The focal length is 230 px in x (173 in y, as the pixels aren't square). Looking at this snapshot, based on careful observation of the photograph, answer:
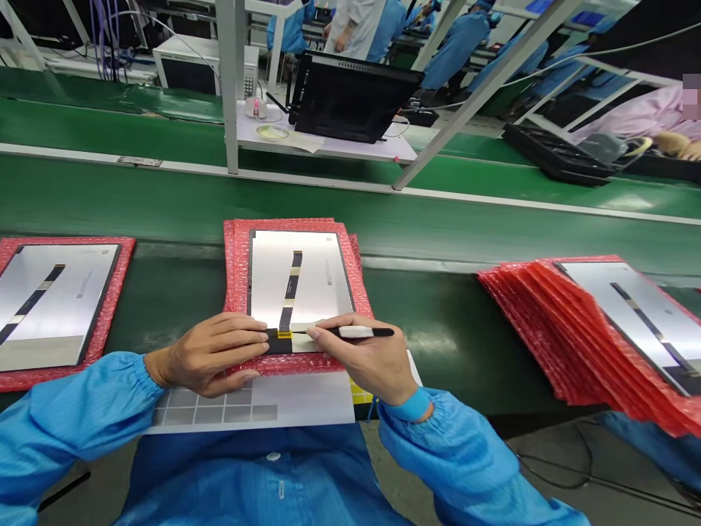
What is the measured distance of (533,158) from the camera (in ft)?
4.125

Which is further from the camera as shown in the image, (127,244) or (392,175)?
(392,175)

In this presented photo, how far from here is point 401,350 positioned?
262 mm

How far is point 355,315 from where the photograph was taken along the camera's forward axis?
27.0 centimetres

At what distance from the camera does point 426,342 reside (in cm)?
46.5

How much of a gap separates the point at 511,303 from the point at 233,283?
526mm

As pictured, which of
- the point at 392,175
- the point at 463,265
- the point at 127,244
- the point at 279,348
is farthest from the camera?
the point at 392,175

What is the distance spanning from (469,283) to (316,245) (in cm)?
38.2

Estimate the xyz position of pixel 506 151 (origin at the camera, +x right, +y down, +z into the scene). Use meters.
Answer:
(0.761, -0.765, 1.458)

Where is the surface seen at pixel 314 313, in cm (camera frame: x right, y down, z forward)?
(-5.0, 9.0, 31.8)

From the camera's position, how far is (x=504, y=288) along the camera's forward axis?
563 millimetres

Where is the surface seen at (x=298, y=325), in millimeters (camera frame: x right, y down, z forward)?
(-68, 108, 299)

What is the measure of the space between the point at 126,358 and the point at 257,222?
304 millimetres

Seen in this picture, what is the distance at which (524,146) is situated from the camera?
1.278 meters

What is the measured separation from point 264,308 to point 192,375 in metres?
0.123

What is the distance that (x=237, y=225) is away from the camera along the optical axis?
0.344 meters

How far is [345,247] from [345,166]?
0.593 meters

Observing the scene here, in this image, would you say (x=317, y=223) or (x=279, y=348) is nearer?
(x=279, y=348)

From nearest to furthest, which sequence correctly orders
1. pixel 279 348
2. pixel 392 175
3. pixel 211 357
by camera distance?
pixel 211 357 → pixel 279 348 → pixel 392 175

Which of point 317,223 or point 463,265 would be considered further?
point 463,265

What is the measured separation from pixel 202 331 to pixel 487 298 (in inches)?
22.15

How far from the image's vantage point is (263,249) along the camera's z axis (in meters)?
0.338

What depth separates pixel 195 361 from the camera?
199mm
